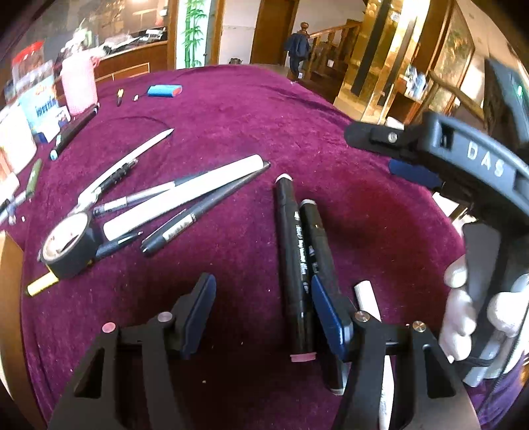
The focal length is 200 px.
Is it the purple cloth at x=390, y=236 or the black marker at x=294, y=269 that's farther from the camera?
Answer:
The purple cloth is deeper.
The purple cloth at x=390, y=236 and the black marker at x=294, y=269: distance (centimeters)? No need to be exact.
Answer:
My estimate is 12 cm.
